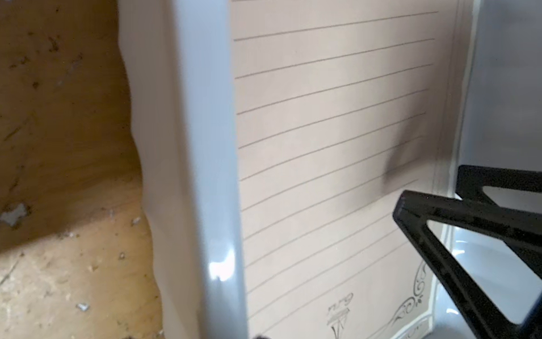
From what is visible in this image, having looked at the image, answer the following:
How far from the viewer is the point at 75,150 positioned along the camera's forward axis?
103 millimetres

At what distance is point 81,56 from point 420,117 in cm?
16.8

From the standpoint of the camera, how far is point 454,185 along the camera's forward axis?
0.836ft

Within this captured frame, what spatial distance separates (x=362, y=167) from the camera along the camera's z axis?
191 mm

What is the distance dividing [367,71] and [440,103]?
6.5 cm

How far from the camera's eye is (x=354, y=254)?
0.210 meters

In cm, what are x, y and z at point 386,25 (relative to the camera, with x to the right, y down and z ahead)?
(4.6, -5.7, 17.1)

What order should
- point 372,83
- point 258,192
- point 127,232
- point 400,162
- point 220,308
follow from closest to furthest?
1. point 220,308
2. point 127,232
3. point 258,192
4. point 372,83
5. point 400,162

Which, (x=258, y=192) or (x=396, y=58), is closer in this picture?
(x=258, y=192)

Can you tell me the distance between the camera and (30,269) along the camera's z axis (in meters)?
0.103

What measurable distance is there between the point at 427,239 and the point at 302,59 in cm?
9.6

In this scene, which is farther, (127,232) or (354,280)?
(354,280)

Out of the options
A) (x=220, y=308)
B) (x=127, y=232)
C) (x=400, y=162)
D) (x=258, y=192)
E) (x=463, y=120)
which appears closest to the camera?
(x=220, y=308)

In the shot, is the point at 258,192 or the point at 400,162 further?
the point at 400,162

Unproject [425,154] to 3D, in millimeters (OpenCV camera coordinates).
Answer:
(78, -9, 225)

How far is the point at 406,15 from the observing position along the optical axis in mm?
177

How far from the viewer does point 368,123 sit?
18.3 cm

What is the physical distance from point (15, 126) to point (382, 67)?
148 mm

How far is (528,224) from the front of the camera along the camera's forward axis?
16.8 centimetres

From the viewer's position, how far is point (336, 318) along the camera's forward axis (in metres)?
0.216

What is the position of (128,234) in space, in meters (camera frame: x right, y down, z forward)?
(-0.048, 0.020, 0.123)

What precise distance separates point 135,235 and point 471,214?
13.6 centimetres

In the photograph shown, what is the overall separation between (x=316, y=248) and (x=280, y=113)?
6.9cm
